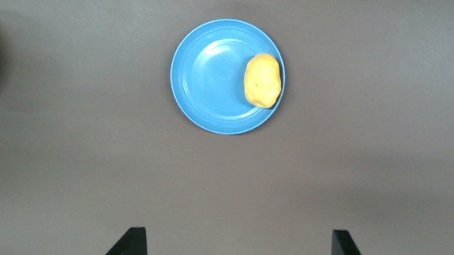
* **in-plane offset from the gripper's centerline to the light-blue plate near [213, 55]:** Left: 7.4 cm and up: 13.0 cm.
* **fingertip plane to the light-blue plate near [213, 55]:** 41.6 cm.
